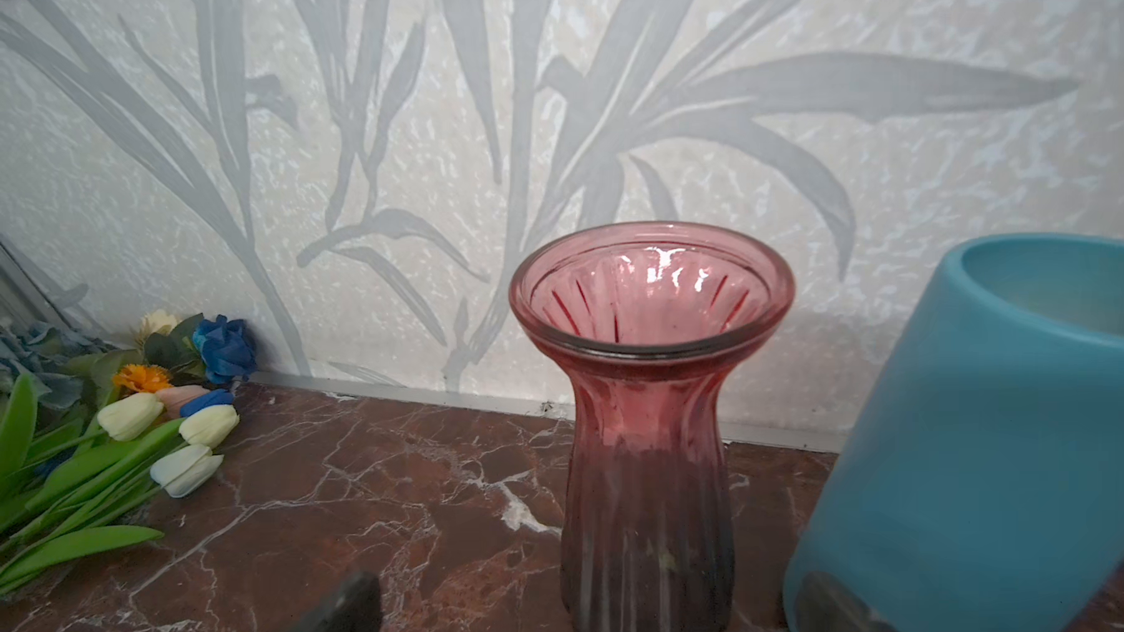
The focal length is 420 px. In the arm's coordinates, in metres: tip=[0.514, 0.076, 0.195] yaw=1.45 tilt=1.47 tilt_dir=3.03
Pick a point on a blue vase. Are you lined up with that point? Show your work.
Blue vase: at (1005, 457)
Where the gripper would land, going straight down: below the image
Error right in the image: about 0.130 m
Error up in the image: about 0.037 m
Image right, in the arm's axes = (cos(yaw), sin(yaw)) = (cos(1.45), sin(1.45)) = (0.121, 0.993)
Image up, in the arm's axes = (-sin(yaw), cos(yaw)) = (-0.993, 0.121)
Move = error right * image right + error up * image up = 0.130 * (0.121, 0.993) + 0.037 * (-0.993, 0.121) = (-0.021, 0.134) m
Target = tip + move = (0.514, 0.076) + (-0.021, 0.134) = (0.493, 0.210) m
Length of the move = sqrt((-0.021)^2 + 0.134^2) = 0.136 m
Lined up (within 0.02 m)? 0.136 >= 0.02, so no
